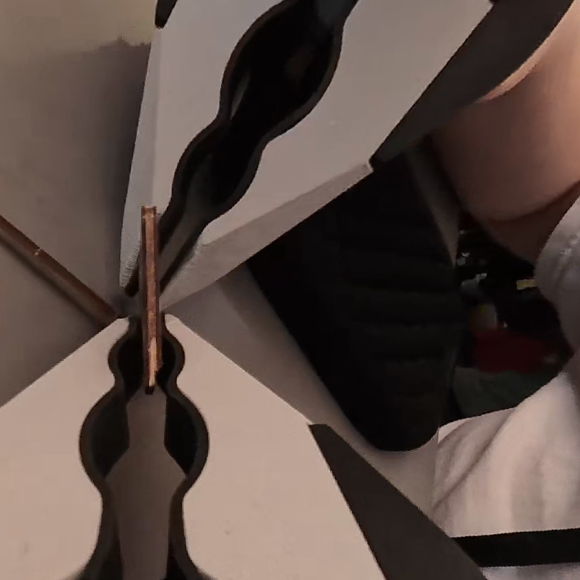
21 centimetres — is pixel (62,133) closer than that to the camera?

Yes.

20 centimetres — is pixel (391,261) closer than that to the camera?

No.

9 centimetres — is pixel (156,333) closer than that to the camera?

No.

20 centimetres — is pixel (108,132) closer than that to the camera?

Yes.

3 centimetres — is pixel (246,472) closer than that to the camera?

No.

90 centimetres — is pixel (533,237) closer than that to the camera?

Yes.

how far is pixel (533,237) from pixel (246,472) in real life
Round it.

37 centimetres.

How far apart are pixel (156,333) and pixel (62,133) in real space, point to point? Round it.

8 centimetres.

